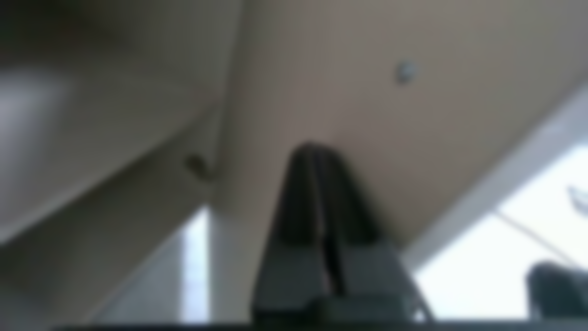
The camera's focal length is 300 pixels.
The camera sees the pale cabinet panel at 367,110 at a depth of 0.108 m.
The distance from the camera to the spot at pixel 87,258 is 0.505 m.
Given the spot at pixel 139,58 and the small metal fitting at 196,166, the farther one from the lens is the small metal fitting at 196,166.
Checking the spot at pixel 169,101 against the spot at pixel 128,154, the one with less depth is the spot at pixel 128,154.
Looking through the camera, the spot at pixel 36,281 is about 0.462 m away.
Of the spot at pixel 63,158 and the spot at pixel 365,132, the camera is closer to the spot at pixel 365,132.
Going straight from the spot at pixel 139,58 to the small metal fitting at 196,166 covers 0.206 m.
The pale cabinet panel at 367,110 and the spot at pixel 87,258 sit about 0.575 m from each other.
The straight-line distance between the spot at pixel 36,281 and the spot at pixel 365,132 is 0.586 m.
